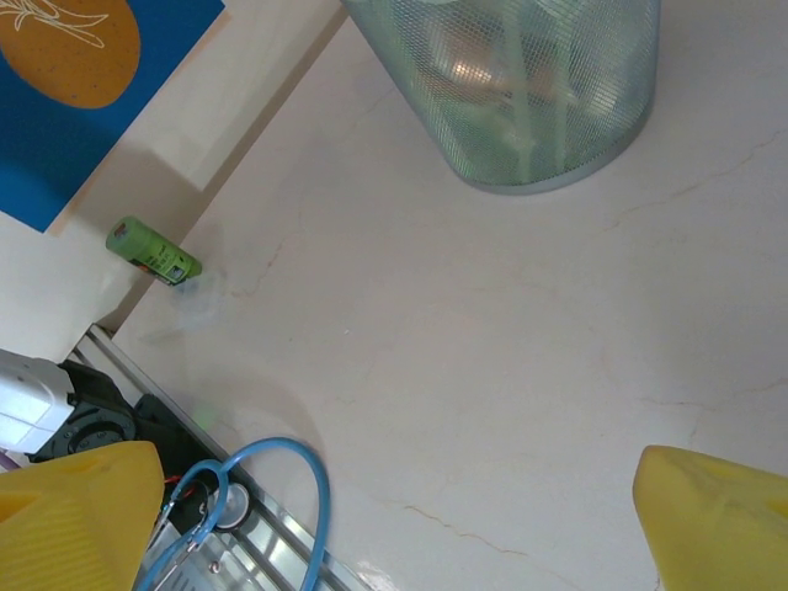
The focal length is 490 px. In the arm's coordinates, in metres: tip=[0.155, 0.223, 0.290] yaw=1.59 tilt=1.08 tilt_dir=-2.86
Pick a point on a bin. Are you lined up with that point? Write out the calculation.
Bin: pixel (530, 99)
Spot straight below the gripper: (587, 554)
Error right in the picture ≈ 0.032 m (measured in the arm's xy plane; from this camera angle, the point appears left of the landing spot)
Error up in the picture ≈ 0.292 m
Picture right, in the arm's axes = (cos(yaw), sin(yaw)) = (cos(1.59), sin(1.59)) = (-0.019, 1.000)
Picture up, in the arm's axes = (-sin(yaw), cos(yaw)) = (-1.000, -0.019)
Move = error right × picture right + error up × picture up = 0.032 × (-0.019, 1.000) + 0.292 × (-1.000, -0.019) = (-0.293, 0.026) m
Goal = tip + move = (0.155, 0.223) + (-0.293, 0.026) = (-0.138, 0.249) m
Distance to move = √((-0.293)² + 0.026²) = 0.294 m
Lined up (within 0.02 m)? 0.294 ≥ 0.02, so no
